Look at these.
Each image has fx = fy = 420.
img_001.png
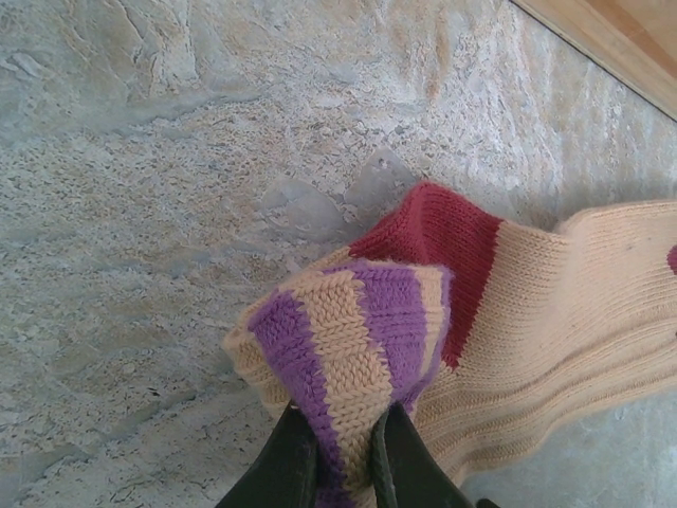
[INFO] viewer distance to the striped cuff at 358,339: 7cm
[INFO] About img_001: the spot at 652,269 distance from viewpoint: 16cm
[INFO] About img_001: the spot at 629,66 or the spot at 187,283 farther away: the spot at 629,66
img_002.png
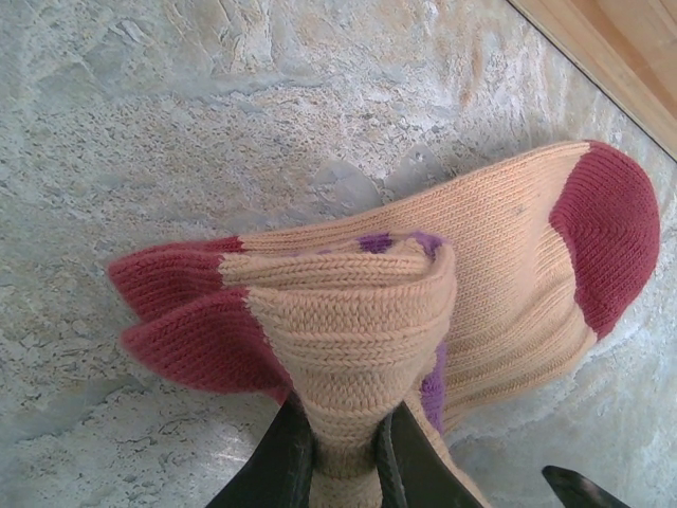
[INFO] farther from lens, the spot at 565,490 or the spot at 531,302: the spot at 531,302
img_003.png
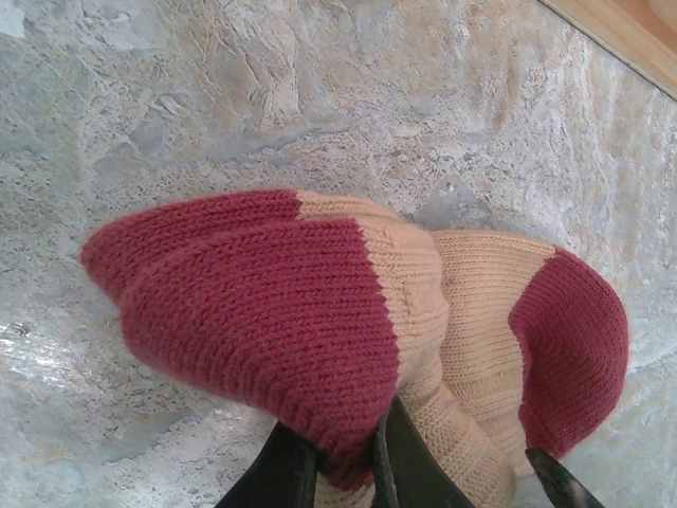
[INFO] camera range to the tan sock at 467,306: 13cm
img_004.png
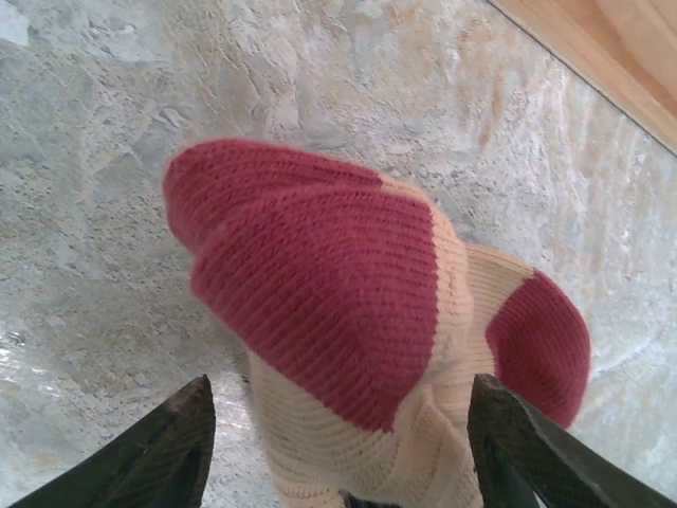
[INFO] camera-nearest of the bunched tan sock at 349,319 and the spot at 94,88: the bunched tan sock at 349,319
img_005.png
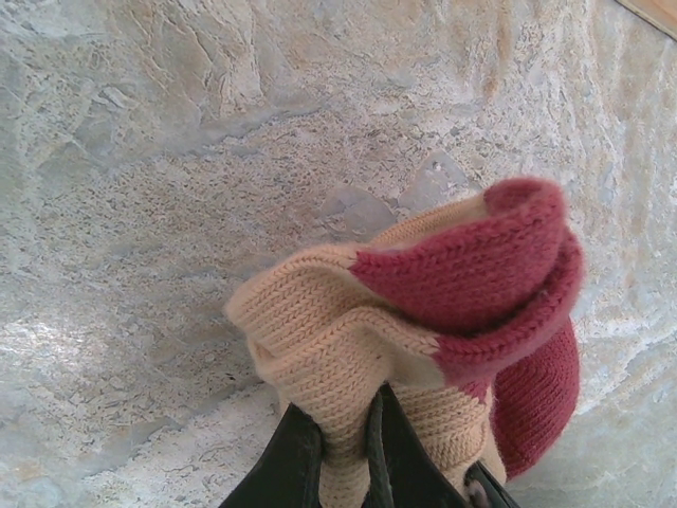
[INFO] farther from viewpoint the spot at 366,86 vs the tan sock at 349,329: the spot at 366,86
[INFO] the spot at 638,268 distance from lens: 16cm
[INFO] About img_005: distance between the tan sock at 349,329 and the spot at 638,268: 14cm
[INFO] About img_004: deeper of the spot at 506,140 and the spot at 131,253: the spot at 506,140
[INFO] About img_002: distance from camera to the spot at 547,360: 14cm
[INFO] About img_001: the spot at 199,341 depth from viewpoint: 10cm
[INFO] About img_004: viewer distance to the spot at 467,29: 14cm
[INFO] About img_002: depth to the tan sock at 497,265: 12cm
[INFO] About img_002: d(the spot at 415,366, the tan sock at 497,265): 6cm
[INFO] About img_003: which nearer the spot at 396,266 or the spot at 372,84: the spot at 396,266
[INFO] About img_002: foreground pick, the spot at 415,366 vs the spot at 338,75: the spot at 415,366
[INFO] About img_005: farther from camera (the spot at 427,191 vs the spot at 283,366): the spot at 427,191
